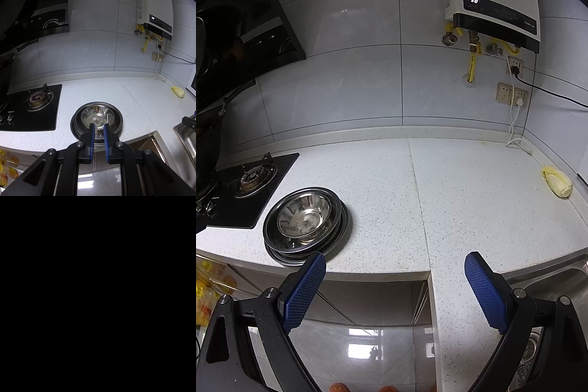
Which is further off, the spot at pixel 104,67 or the black gas hob seen at 24,108?
A) the spot at pixel 104,67
B) the black gas hob seen at 24,108
A)
Looking at this photo, is the steel bowl seen at 95,116 farther from the camera than the speckled white counter seen at 130,98?
A) Yes
B) No
B)
What's the distance to the spot at pixel 55,100 from the camera position?
A) 207.5 centimetres
B) 431.9 centimetres
C) 99.7 centimetres
D) 47.9 centimetres
D)
